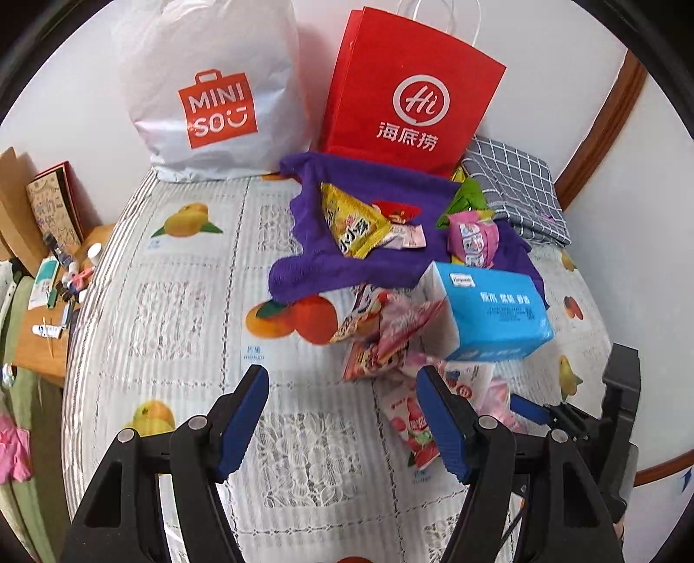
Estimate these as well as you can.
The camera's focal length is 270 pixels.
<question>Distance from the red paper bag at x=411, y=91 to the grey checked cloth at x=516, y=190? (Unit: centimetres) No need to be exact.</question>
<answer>approx. 31 cm</answer>
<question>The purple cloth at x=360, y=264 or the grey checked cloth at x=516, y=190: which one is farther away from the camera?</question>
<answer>the grey checked cloth</answer>
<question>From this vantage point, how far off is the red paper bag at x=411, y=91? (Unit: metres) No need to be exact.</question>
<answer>approx. 0.27 m</answer>
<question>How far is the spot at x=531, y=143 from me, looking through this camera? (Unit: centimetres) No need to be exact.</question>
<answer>approx. 45 cm</answer>
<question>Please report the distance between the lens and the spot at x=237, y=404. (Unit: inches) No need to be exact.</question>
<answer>approx. 3 in</answer>
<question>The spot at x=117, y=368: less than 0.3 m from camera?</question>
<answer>yep</answer>
